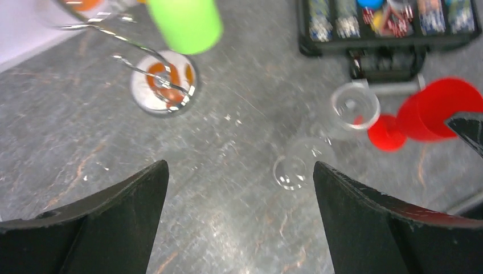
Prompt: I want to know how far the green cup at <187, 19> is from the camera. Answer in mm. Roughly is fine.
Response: 287 mm.

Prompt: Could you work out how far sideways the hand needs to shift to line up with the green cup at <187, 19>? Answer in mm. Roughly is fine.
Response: Left 65 mm.

